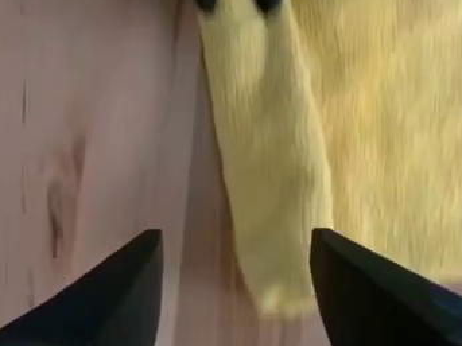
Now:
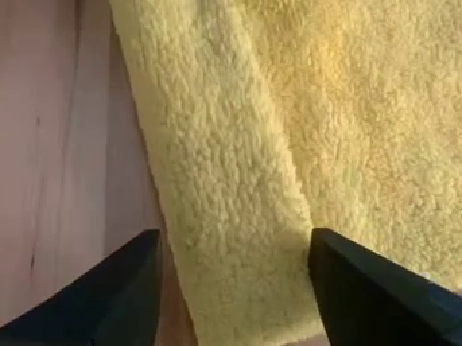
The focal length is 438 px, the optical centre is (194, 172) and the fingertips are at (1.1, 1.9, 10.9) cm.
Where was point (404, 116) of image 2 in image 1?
[415, 151]
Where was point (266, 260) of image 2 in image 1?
[301, 242]
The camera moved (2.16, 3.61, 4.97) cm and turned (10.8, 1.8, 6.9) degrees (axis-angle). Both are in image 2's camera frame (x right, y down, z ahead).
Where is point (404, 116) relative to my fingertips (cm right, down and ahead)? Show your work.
Same point in image 1: (415, 151)
Lens distortion: small
With the camera's turn undone = (415, 151) rotated by (-10.8, -1.8, -6.9) degrees = (400, 208)
Parallax in y = 208 - 116 = 92 px
Pixels from centre = 208 - 172 = 36 px
Depth = (focal length * move down - pixels from centre * move ahead) / parallax = (438 * 3.61 - 36 * 4.97) / 92 = (1581.18 - 178.92) / 92 = 1402.26 / 92 = 15.2 cm
Right of the camera = (x - centre x) * depth / focal length = (404 - 194) * 15.2 / 438 = 7.3 cm
Down from the camera = (y - centre y) * depth / focal length = (116 - 172) * 15.2 / 438 = -1.9 cm
From the fingertips = (right, down, depth) - fingertips = (7.3, -1.9, 15.2) - (1.1, 1.9, 10.9) = (6.2, -3.8, 4.3) cm
Is that point where the fingertips would close? no
